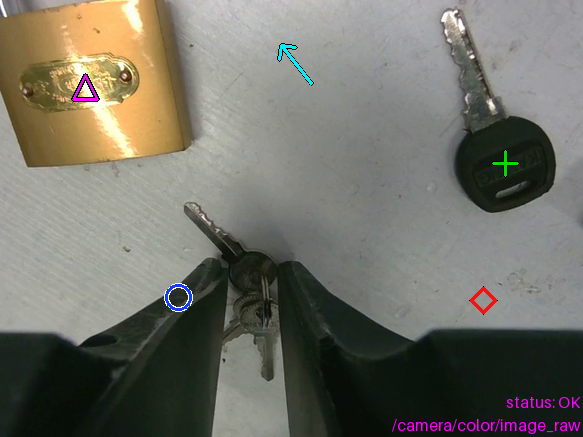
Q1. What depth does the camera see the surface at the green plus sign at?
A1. About 0.126 m

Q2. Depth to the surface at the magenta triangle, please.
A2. About 0.110 m

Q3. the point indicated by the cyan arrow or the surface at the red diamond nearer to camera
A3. The point indicated by the cyan arrow

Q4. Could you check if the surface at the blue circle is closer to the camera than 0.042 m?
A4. No

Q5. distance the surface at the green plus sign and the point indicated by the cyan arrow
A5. About 0.078 m

